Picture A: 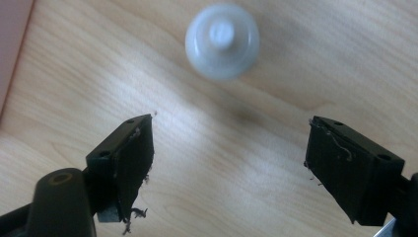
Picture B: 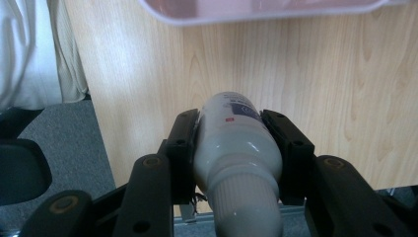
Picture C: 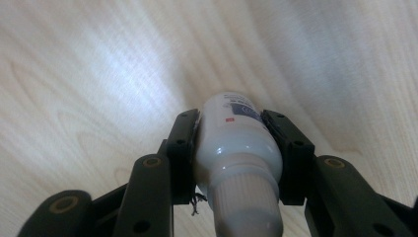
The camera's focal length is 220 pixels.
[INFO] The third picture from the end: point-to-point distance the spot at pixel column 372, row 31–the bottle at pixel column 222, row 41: 9.0 cm.
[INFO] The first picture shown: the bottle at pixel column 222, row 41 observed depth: 13.4 cm.
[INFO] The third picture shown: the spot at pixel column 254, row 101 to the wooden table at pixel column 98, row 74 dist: 8.4 cm.
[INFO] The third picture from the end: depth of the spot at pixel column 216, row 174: 15.8 cm.
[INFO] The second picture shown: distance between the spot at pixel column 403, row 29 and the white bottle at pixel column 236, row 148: 32.6 cm.
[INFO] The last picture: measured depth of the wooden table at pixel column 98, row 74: 11.0 cm.
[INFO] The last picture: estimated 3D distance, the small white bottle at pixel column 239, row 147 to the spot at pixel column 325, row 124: 8.0 cm.
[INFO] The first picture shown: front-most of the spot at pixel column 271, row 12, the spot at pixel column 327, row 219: The spot at pixel column 271, row 12.
